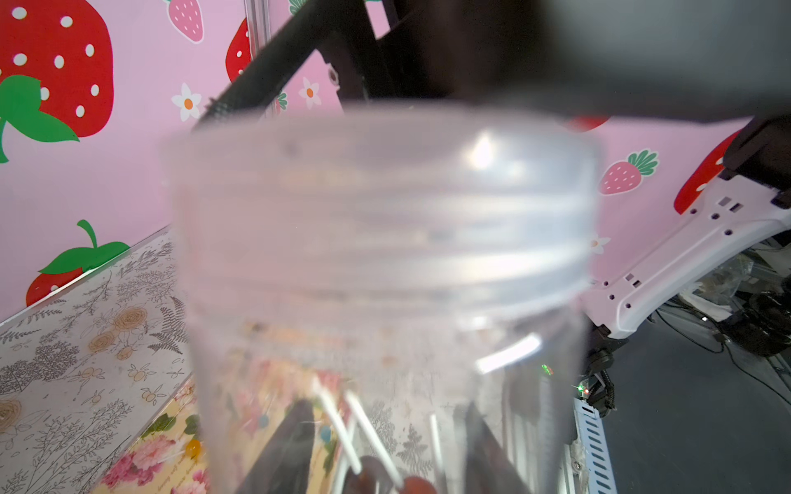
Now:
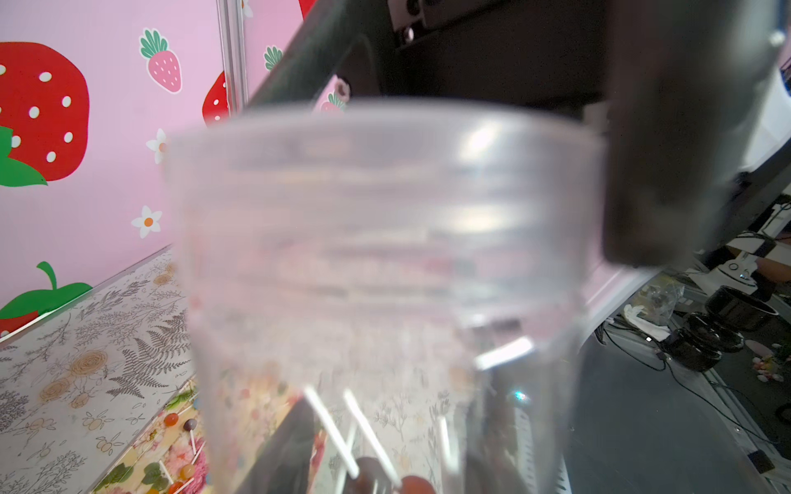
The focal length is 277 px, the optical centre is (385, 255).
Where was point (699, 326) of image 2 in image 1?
[771, 306]
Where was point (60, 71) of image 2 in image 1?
[80, 15]
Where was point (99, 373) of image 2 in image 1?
[140, 328]
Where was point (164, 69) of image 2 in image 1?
[185, 14]
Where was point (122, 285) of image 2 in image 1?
[157, 245]
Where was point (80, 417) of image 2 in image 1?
[126, 368]
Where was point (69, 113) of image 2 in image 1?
[93, 63]
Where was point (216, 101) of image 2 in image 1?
[240, 53]
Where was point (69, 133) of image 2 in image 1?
[95, 86]
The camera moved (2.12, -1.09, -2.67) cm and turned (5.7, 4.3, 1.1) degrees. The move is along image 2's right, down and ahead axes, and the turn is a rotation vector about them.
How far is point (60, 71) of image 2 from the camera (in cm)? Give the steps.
Match in image 1: (80, 15)
Lens distortion: small, but non-square pixels can throw off triangulation
Estimated depth: about 39.7 cm
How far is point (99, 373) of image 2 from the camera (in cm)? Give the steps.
Match in image 1: (140, 328)
Lens distortion: small, but non-square pixels can throw off triangulation
Estimated depth: about 39.9 cm
